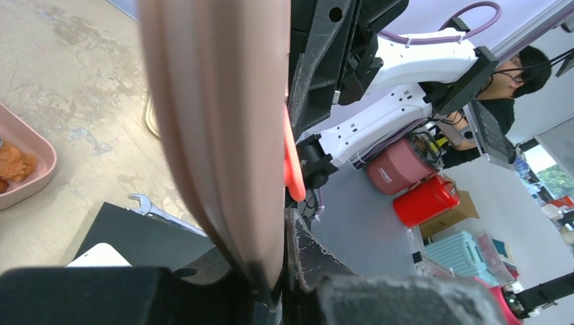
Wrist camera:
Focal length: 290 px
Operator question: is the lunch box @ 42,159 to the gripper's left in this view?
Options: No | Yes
Yes
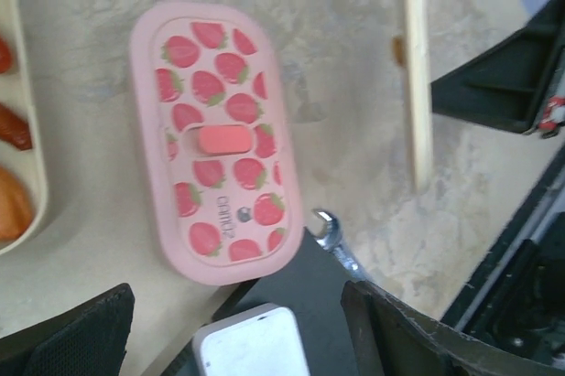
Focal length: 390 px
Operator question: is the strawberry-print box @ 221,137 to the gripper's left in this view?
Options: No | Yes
Yes
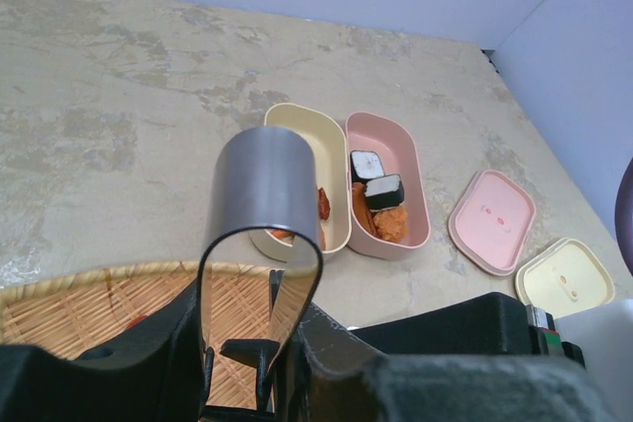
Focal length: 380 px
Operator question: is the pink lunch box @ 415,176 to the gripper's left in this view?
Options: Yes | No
No
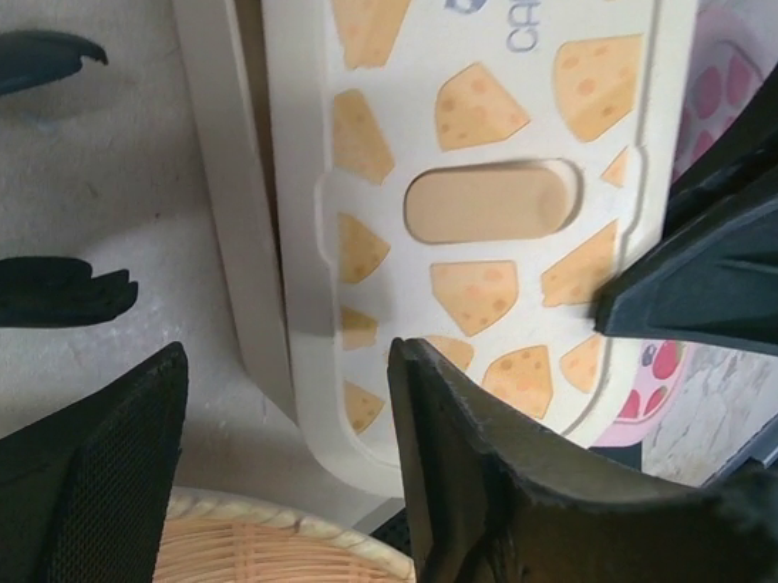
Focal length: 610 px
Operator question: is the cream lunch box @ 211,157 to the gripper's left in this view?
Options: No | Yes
Yes
